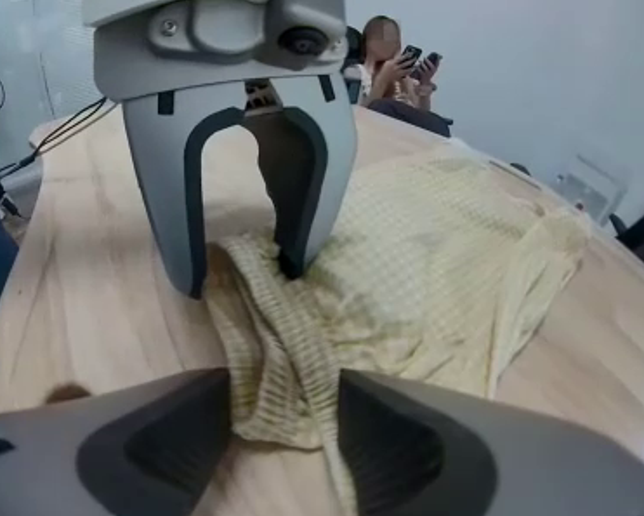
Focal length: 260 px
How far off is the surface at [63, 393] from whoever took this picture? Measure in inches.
3.2 in.
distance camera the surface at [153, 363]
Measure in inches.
4.1 in.
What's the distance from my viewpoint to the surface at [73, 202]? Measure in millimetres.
167 mm.
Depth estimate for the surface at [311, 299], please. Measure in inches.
5.2 in.
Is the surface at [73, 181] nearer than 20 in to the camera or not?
Yes.
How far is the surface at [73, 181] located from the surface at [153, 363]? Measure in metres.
0.230 m.
